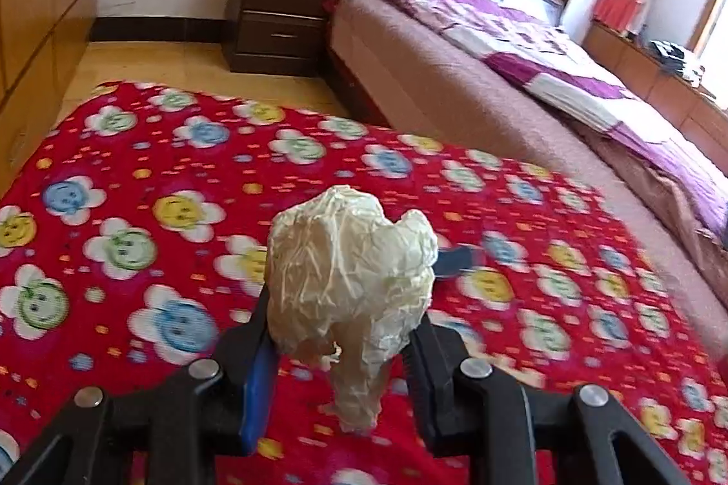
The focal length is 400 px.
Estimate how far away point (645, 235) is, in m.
0.63
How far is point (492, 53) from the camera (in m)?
1.17
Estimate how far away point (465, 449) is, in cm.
6.3
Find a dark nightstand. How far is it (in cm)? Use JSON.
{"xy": [277, 14], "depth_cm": 151.5}
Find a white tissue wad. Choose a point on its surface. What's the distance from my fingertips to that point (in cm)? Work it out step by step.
Where the fingertips would meet: pixel (345, 295), depth ≈ 13.1 cm
White tissue wad: pixel (348, 277), depth ≈ 8.6 cm
Ahead = object depth - fingertip depth = 8.6 - 13.1 = -4.5 cm
Right of the fingertips ≈ 0.1 cm
Down from the fingertips ≈ -1.6 cm
Total distance = √(ahead² + right² + down²) = √((-4.5)² + 0.1² + (-1.6)²) = 4.8 cm
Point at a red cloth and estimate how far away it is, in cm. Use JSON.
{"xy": [65, 300], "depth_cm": 15.0}
